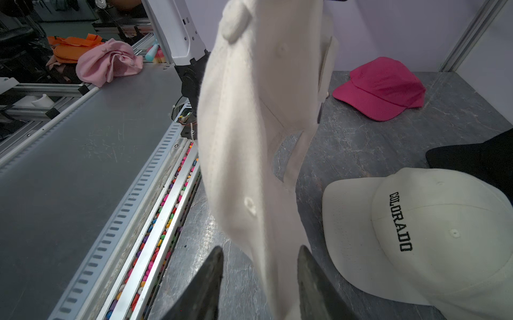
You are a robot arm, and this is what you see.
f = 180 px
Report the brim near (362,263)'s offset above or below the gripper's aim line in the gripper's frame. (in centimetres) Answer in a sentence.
In the gripper's frame, the brim near (362,263) sits relative to its pointing line, up or down, at 16.8 cm down.
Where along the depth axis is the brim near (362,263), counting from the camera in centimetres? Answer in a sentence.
From the viewpoint of this photo, the brim near (362,263) is 27.0 cm away.
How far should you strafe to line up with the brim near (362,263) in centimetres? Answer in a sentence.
To be in line with the brim near (362,263), the fingertips should slide 15.5 cm to the right.
